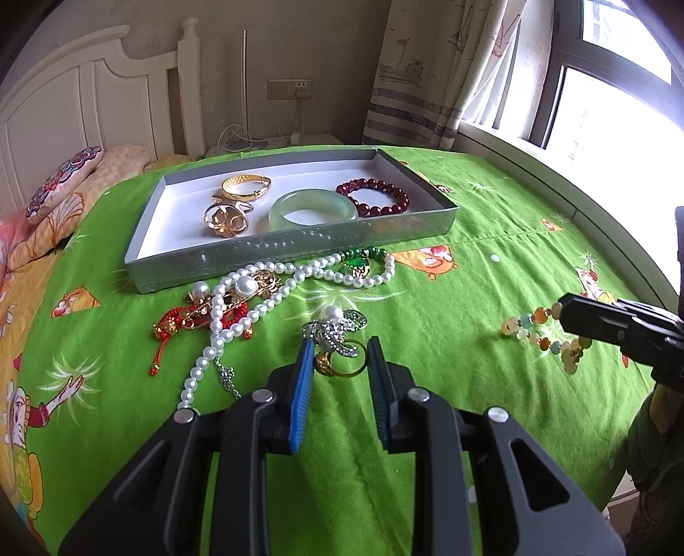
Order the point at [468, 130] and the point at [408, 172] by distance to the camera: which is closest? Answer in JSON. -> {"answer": "point at [408, 172]"}
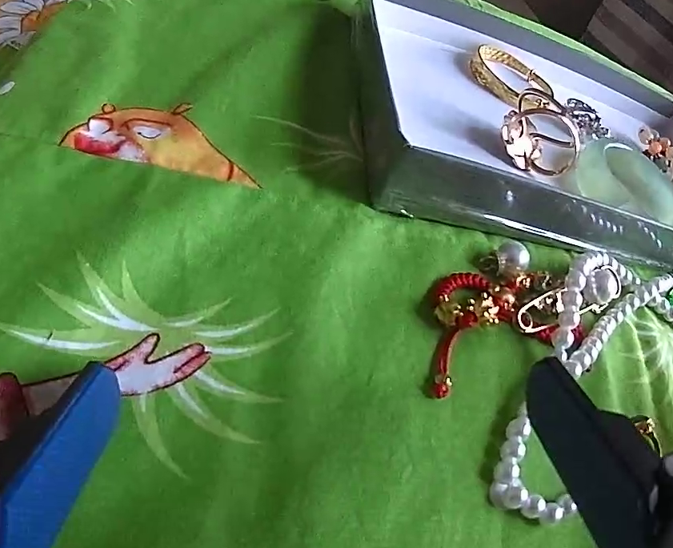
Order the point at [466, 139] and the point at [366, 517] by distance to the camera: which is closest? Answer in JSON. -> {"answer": "point at [366, 517]"}
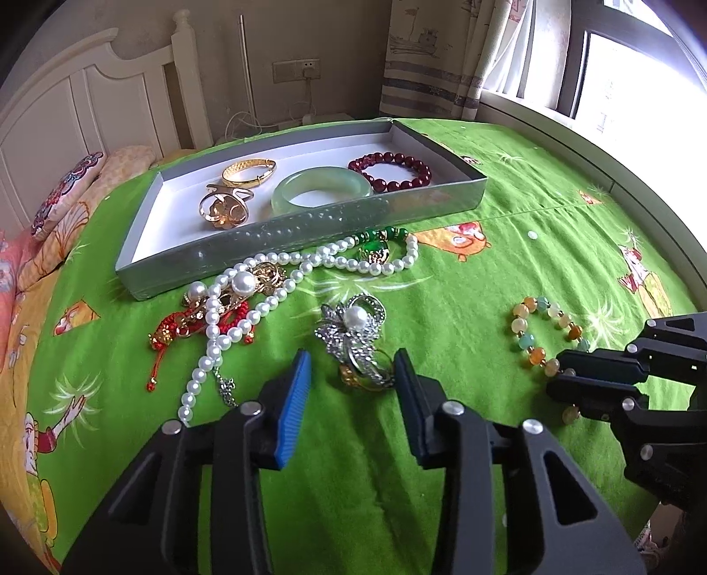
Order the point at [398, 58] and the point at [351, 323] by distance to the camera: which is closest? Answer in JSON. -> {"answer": "point at [351, 323]"}
